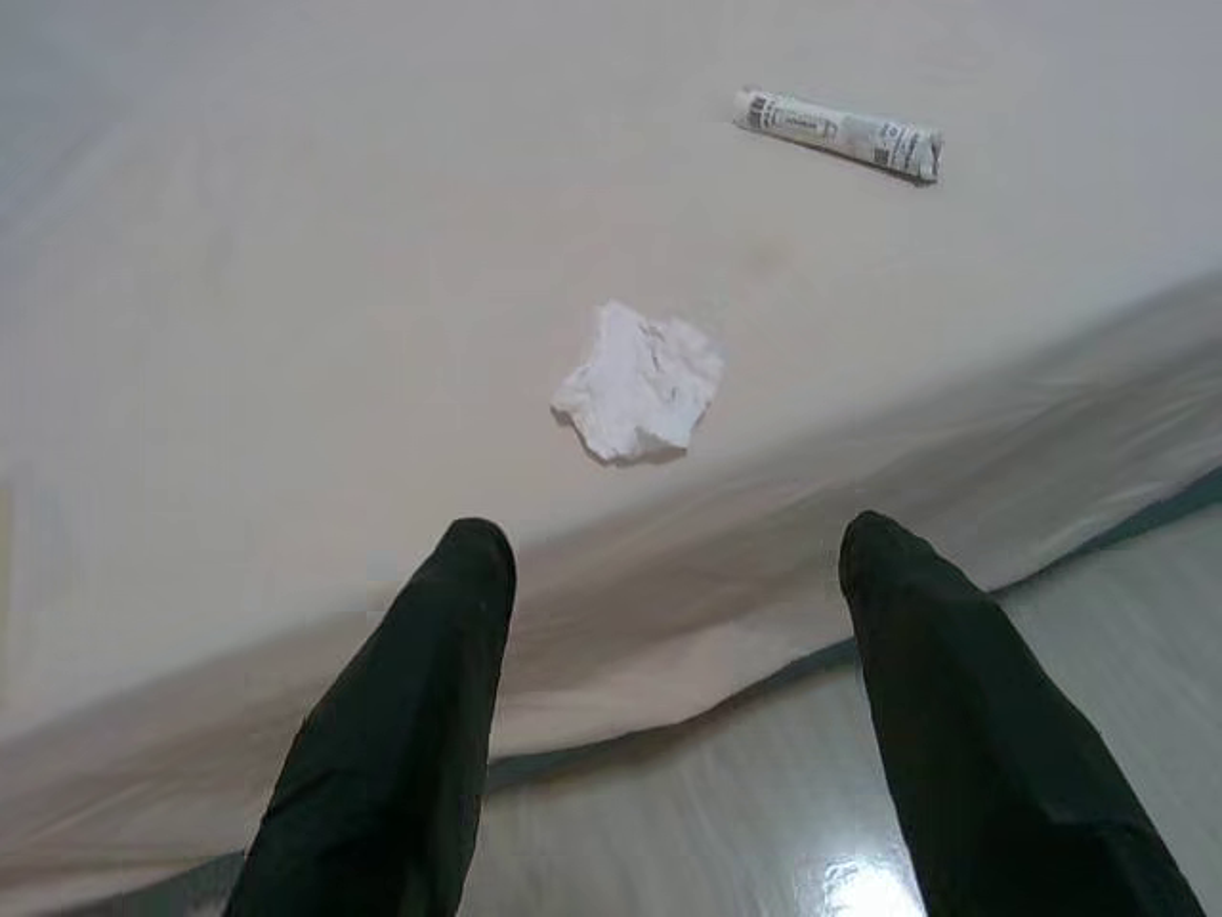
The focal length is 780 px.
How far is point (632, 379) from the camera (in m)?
0.403
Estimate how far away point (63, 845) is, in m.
0.440
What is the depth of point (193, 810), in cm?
45.5
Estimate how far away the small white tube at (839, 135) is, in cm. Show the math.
Actual size ~ 13.1 cm
Edge pixels: (737, 110), (939, 160)
Apparent size = sqrt((939 - 737)**2 + (160 - 110)**2) = 208 px
Distance from the camera = focal length * actual size / apparent size = 780 * 13.1 / 208 = 49.1 cm
